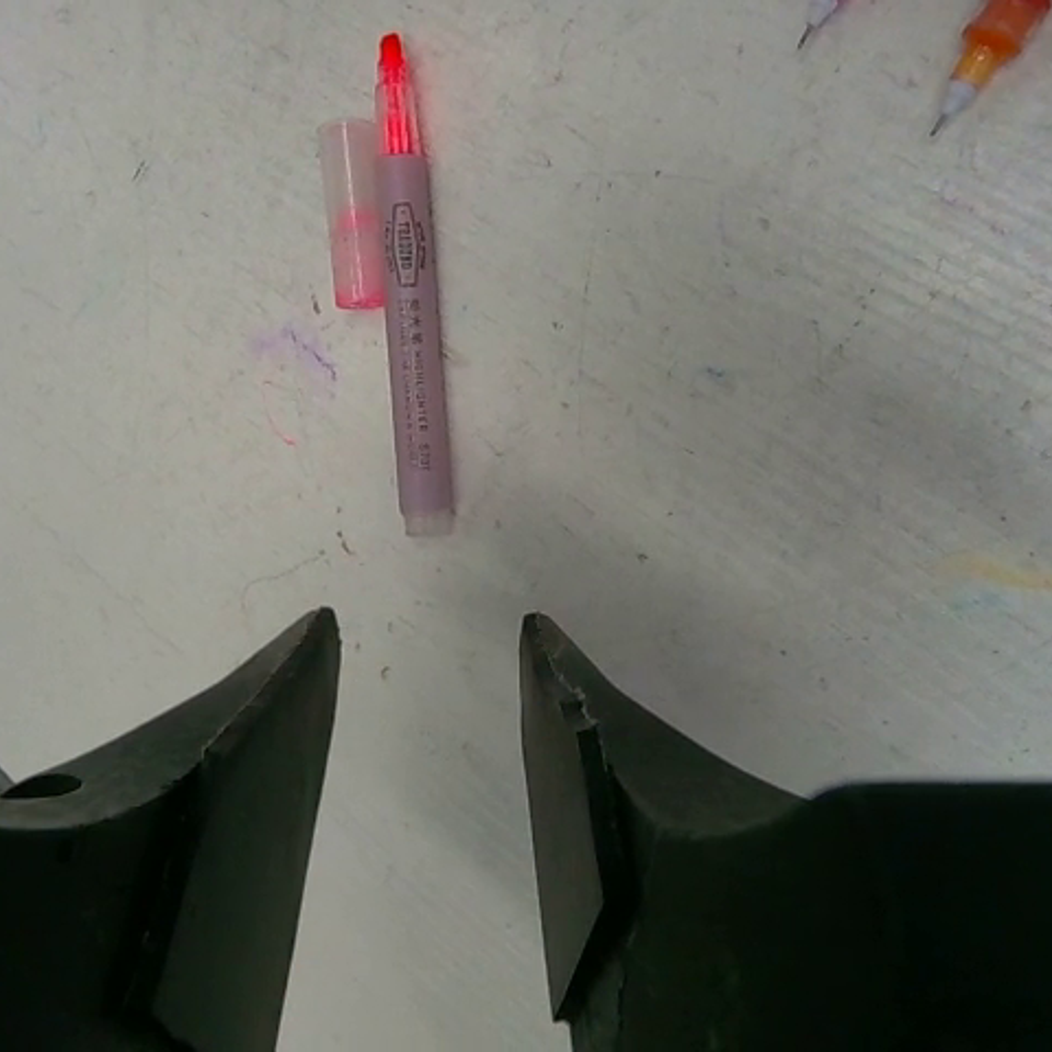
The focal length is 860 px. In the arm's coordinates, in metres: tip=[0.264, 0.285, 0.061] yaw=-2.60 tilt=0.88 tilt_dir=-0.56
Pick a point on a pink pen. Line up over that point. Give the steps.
Pink pen: at (413, 329)
Where the gripper would land: (533, 591)
Offset right in the image ≈ -0.023 m
Offset up in the image ≈ 0.056 m
Image right, in the arm's axes = (cos(yaw), sin(yaw)) = (cos(-2.60), sin(-2.60)) = (-0.857, -0.516)
Image up, in the arm's axes = (-sin(yaw), cos(yaw)) = (0.516, -0.857)
Move = offset right × image right + offset up × image up = -0.023 × (-0.857, -0.516) + 0.056 × (0.516, -0.857) = (0.049, -0.036) m
New position = tip + move = (0.264, 0.285) + (0.049, -0.036) = (0.313, 0.249) m
Length of the move = √(0.049² + (-0.036)²) = 0.061 m
Lined up to begin with (within 0.02 m)? 0.061 ≥ 0.02, so no
